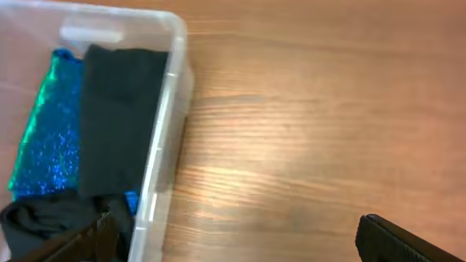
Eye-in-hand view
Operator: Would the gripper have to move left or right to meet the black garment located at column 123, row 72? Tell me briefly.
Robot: Going by the photo, left.
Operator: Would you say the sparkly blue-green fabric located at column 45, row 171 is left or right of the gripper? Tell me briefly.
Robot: Looks like left.
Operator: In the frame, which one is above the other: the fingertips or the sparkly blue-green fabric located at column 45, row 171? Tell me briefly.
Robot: The sparkly blue-green fabric located at column 45, row 171 appears above the fingertips in the frame.
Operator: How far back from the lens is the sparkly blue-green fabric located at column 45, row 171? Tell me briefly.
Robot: It's roughly 373 mm from the lens.
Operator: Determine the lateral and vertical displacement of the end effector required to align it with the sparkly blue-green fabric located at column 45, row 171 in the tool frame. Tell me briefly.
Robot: Go 279 mm left and 136 mm down.
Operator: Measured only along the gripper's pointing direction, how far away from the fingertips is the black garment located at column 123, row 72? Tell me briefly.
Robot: About 282 mm along the axis.
